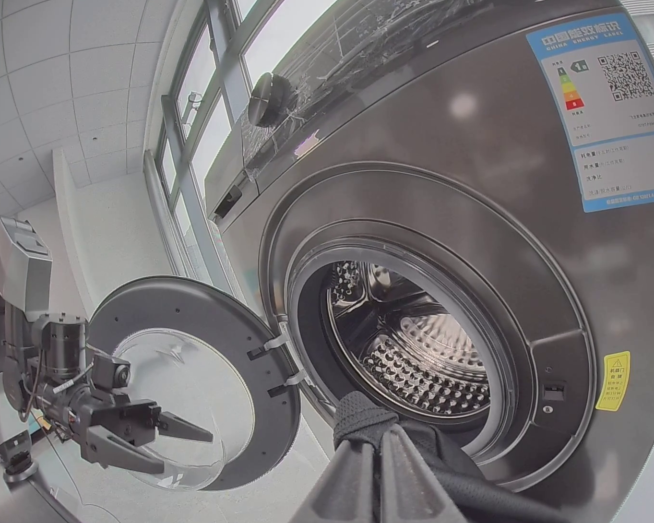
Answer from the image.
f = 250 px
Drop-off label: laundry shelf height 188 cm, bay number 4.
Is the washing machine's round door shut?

No, it's open.

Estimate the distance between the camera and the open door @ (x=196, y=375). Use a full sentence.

The open door @ (x=196, y=375) lies at roughly 14.9 inches from the camera.

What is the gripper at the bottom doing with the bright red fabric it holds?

The fabric in the gripper is black or dark grey, not bright red, and it is being held at the washing machine's opening.

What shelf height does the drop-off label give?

188 cm

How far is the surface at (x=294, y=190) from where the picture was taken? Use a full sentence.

The camera is separated from the surface at (x=294, y=190) by 10.8 inches.

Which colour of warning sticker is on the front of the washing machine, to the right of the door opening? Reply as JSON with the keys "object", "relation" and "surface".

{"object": "yellow sticker", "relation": "on", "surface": "washing machine front"}

